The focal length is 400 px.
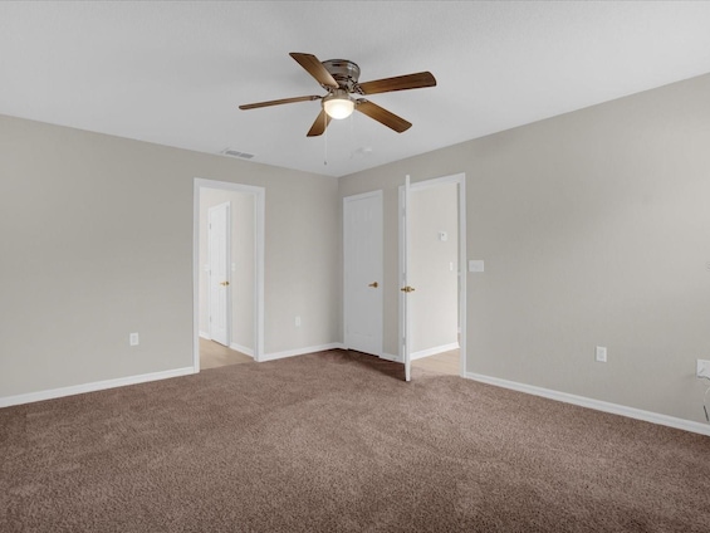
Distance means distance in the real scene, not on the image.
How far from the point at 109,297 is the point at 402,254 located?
300 centimetres

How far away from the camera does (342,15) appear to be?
2.10m

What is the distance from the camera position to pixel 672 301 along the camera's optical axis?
2.93m

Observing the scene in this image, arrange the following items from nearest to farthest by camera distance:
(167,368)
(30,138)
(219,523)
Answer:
(219,523) < (30,138) < (167,368)

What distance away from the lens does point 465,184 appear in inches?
166

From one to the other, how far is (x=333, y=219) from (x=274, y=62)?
3300 millimetres

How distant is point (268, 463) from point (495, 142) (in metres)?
3.48

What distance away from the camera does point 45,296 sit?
3556mm

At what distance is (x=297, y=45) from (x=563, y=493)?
290cm

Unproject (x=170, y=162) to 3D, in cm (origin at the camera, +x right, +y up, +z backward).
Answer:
(-201, 113, -430)

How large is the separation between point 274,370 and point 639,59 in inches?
167

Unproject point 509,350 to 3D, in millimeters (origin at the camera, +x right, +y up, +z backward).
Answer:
(1501, -811, -3858)

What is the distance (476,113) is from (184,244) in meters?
3.28

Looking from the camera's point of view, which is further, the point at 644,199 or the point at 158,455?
the point at 644,199

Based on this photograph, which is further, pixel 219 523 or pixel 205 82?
pixel 205 82

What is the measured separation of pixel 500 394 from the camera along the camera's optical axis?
12.1 ft

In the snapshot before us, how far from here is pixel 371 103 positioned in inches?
103

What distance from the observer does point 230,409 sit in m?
3.30

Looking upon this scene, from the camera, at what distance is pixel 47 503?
1967mm

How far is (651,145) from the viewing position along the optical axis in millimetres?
3020

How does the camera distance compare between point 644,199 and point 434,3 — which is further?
point 644,199

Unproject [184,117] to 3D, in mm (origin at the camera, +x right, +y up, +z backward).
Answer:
(-1509, 1315, -3484)

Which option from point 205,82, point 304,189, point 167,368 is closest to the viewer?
point 205,82
